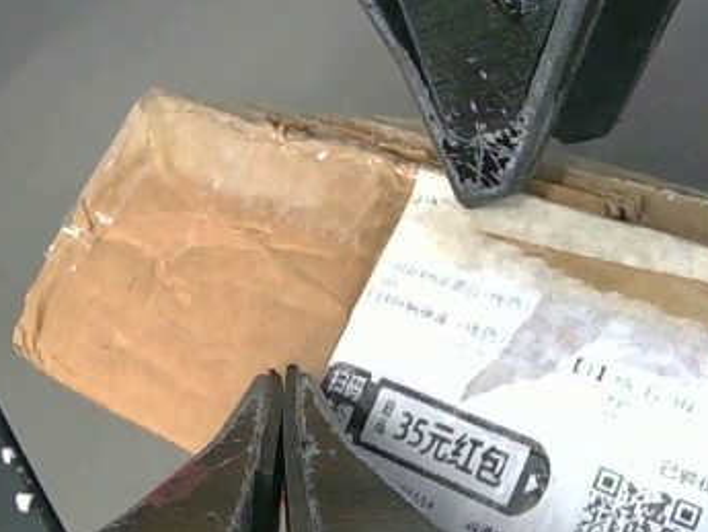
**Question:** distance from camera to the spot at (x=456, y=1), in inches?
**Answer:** Approximately 5.3in.

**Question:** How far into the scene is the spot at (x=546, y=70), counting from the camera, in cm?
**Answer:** Approximately 13.3cm.

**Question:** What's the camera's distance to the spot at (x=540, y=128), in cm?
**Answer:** Approximately 13.9cm.

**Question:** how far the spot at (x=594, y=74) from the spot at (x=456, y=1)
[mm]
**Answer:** Approximately 55mm.

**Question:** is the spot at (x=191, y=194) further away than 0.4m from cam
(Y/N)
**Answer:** N.

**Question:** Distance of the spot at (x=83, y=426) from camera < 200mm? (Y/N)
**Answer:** N.

